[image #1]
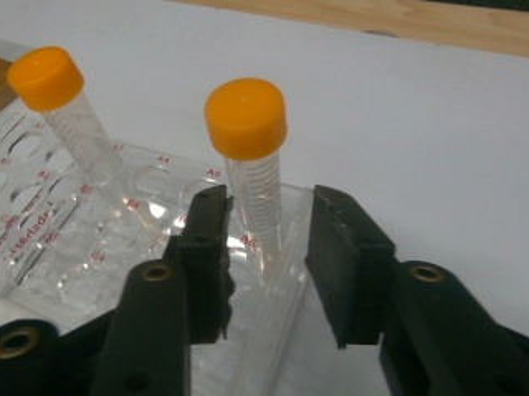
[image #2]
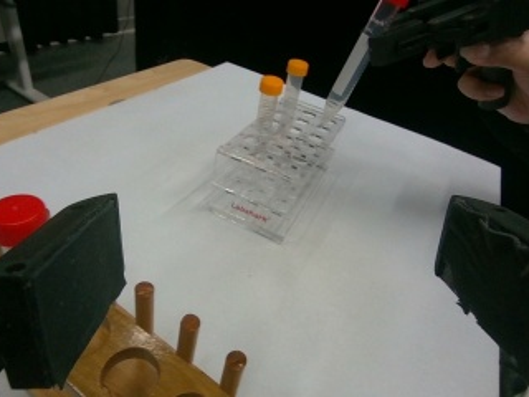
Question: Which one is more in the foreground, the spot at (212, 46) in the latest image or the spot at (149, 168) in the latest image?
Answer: The spot at (149, 168) in the latest image

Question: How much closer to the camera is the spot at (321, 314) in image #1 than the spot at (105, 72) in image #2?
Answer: 1.855 m

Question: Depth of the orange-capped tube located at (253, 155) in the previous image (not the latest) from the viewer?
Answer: 0.092 m

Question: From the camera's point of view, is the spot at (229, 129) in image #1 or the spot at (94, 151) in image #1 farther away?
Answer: The spot at (94, 151) in image #1

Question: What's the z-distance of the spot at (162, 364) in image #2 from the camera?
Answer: 0.145 m

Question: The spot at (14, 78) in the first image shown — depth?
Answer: 0.106 m

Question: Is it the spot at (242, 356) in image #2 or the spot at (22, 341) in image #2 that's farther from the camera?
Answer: The spot at (242, 356) in image #2

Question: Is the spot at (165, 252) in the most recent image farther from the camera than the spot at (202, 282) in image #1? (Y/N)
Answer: Y

